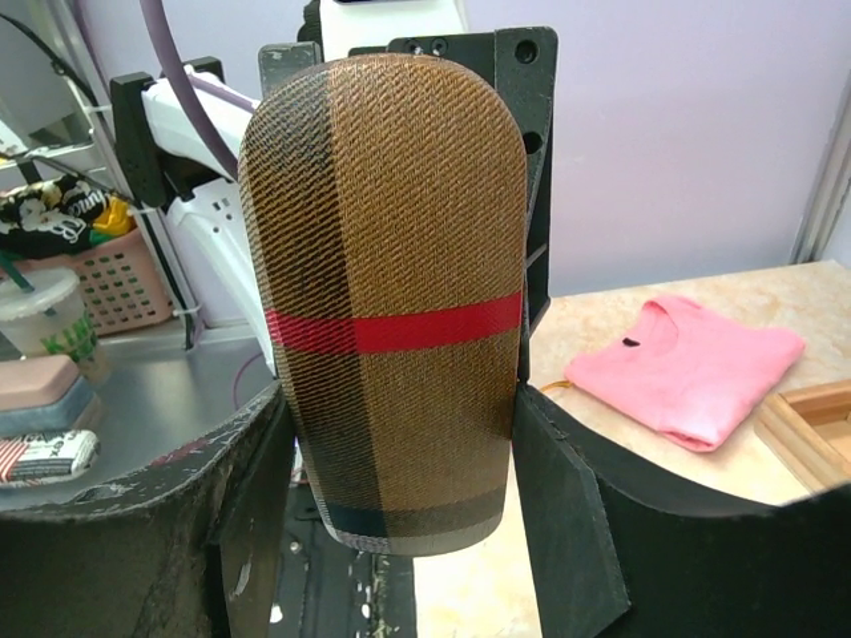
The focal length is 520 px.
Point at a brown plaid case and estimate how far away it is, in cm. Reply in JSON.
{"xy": [382, 162], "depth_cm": 10.1}
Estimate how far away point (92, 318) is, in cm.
83.9
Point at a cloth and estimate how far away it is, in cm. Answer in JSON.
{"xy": [689, 371], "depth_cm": 62.8}
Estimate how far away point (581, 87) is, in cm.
70.8
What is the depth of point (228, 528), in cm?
8.7
